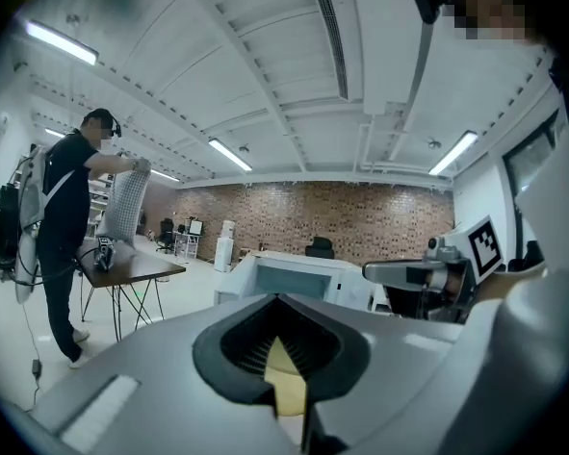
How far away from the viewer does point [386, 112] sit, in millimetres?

1485 mm

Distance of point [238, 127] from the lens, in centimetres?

230.2 cm

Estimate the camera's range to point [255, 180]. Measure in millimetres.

3758 mm

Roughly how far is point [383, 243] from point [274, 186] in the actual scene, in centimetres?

279.6 cm

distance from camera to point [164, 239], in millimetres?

3916 mm

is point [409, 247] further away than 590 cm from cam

no

